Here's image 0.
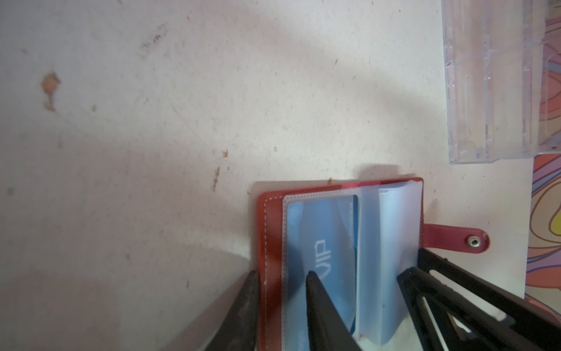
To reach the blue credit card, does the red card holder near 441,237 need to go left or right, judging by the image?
left

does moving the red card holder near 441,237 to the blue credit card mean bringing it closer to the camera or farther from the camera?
closer

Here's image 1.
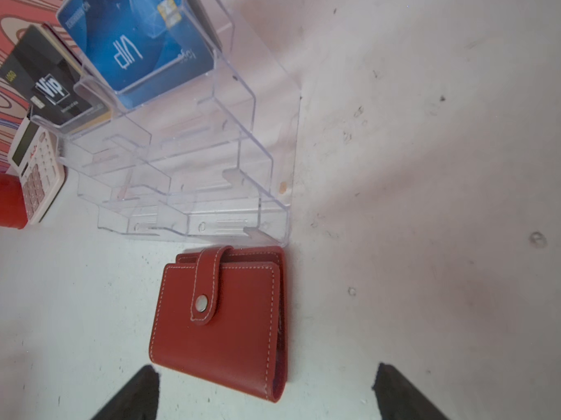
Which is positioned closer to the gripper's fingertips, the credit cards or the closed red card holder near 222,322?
closed red card holder

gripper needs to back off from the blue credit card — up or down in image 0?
down

